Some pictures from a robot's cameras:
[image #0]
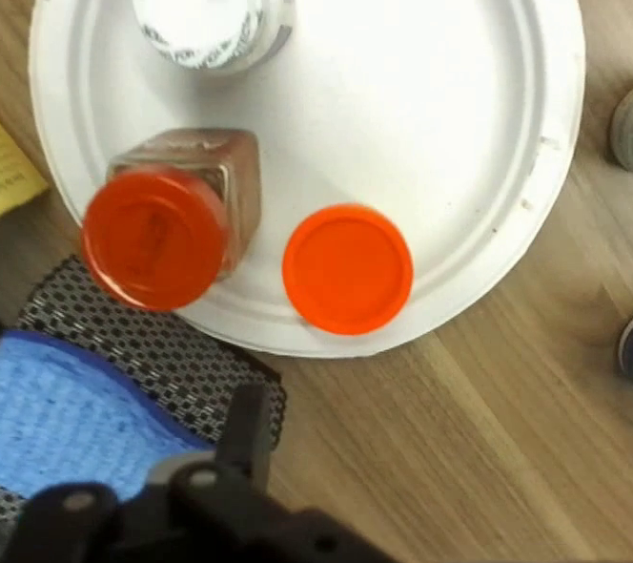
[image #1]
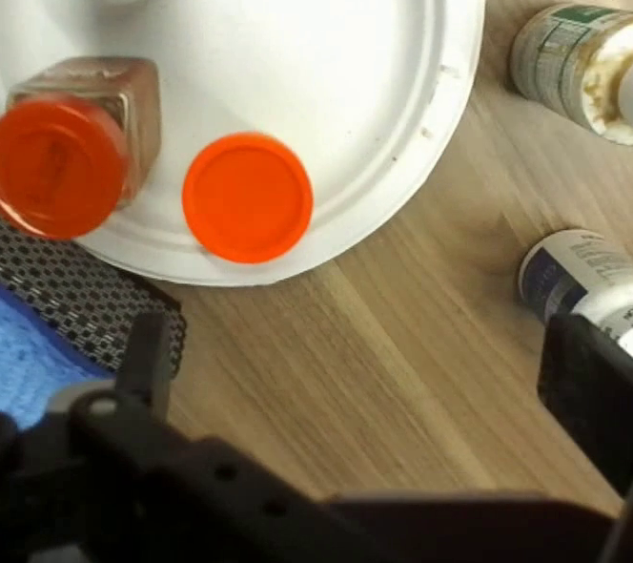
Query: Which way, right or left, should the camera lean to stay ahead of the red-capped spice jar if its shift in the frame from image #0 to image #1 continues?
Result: left
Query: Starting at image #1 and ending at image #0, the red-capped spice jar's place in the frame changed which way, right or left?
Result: right
